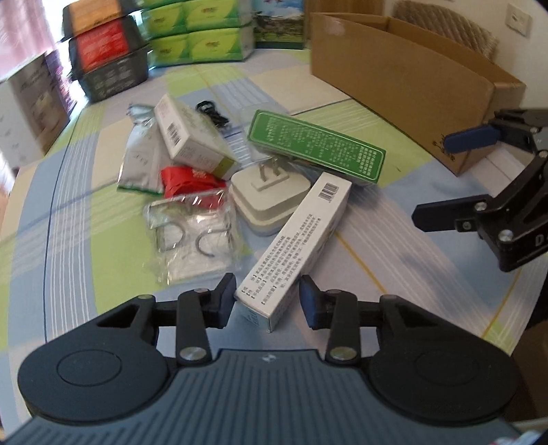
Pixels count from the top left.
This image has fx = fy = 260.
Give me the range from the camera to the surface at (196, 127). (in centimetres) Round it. Its depth is about 24 cm.
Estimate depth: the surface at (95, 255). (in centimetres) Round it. Looks like 21 cm.
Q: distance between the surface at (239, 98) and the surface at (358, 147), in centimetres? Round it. ~26 cm
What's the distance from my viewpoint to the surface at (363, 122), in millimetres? Somewhere near 329 mm.
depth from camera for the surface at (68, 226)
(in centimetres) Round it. Close to 23 cm.
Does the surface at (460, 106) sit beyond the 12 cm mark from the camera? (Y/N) Y
